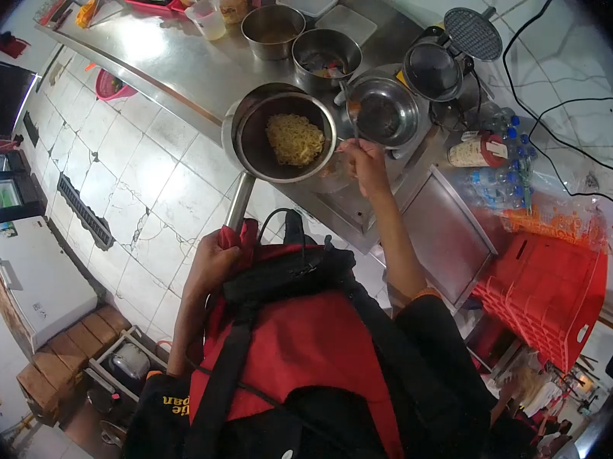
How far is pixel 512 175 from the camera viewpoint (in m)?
0.442

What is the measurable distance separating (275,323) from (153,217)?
150.6cm

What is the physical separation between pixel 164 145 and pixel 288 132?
51.98 inches

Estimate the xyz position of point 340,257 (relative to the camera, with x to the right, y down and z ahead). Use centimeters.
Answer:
(6.0, 4.9, 41.8)

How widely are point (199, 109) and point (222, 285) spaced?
0.492m

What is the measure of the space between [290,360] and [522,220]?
786mm

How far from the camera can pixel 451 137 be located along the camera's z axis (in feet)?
1.932

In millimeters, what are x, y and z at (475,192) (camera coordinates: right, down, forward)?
(559, -126, 626)

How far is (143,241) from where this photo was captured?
1408mm

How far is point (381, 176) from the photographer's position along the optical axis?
15.23 inches

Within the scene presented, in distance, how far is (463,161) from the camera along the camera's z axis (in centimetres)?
53.8

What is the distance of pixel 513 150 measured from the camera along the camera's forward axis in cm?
44.2

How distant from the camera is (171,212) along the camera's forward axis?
4.530 feet

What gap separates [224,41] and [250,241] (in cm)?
61.8

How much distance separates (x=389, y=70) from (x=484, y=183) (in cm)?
43.0

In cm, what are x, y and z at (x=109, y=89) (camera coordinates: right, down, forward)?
(-131.6, -95.9, 94.6)

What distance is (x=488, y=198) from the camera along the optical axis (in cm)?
59.3

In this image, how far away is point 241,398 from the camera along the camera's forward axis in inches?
6.89
